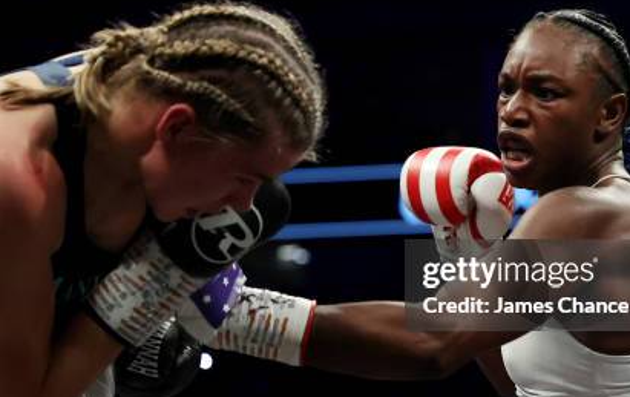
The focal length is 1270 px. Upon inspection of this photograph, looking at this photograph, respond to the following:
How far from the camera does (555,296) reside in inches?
81.8

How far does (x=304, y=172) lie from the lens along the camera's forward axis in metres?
4.25

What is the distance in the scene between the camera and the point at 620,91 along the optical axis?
224cm

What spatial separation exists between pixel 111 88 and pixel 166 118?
11 centimetres

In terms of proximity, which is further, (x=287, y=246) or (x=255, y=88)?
(x=287, y=246)

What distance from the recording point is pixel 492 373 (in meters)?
2.43

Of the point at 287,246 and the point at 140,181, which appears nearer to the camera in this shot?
the point at 140,181

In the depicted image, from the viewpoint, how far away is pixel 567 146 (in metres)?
2.20

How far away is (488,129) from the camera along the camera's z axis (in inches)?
172

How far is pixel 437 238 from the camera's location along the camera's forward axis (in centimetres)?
237

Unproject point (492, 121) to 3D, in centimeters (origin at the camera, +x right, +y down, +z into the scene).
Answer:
(61, -26, 439)

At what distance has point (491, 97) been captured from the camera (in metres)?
4.43

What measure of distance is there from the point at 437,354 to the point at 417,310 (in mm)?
87

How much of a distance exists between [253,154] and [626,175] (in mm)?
829

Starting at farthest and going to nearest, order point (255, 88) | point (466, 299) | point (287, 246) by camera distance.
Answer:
1. point (287, 246)
2. point (466, 299)
3. point (255, 88)

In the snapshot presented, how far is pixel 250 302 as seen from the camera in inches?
80.7

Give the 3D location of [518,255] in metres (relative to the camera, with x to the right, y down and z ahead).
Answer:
(0.33, 0.09, 2.07)

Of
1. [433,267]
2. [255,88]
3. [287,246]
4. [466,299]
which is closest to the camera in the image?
[255,88]

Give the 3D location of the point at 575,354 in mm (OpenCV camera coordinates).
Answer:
(428, 257, 2094)

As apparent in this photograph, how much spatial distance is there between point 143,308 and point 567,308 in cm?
76

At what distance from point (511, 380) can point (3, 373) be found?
1116 millimetres

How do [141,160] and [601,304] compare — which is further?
[601,304]

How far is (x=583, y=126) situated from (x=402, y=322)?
1.54 feet
